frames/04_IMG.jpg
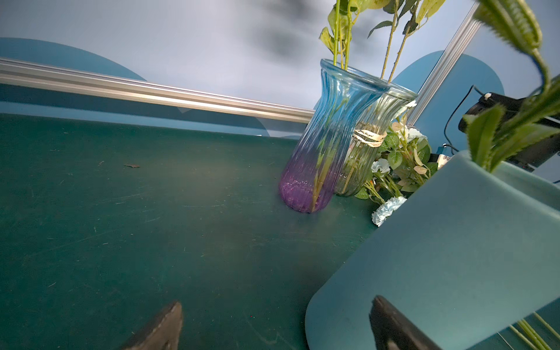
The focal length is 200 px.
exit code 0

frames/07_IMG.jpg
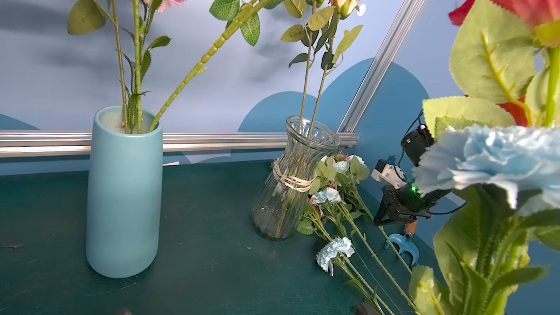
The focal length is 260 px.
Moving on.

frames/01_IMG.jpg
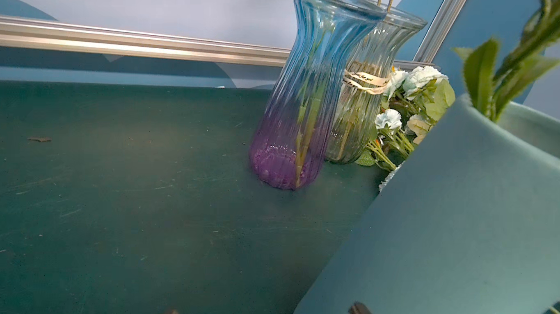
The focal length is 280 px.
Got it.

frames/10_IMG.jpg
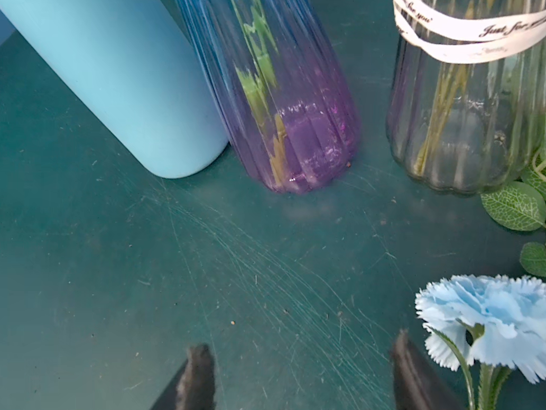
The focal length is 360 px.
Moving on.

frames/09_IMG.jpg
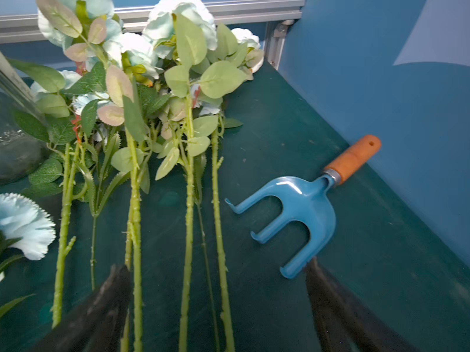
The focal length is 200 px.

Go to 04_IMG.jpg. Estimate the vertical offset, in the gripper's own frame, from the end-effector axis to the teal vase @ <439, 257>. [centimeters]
Up by 1.0 cm
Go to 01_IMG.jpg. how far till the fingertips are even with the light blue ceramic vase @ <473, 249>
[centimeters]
About 1.5 cm
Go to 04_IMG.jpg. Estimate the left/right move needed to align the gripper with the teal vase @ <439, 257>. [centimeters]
Right by 8.7 cm
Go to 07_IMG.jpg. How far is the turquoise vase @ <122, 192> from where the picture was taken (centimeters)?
About 28.8 cm
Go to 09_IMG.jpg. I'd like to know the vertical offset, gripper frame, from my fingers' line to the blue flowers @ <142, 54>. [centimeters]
Up by 9.5 cm
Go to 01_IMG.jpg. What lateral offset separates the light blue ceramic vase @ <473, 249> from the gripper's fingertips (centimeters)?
Right by 7.9 cm
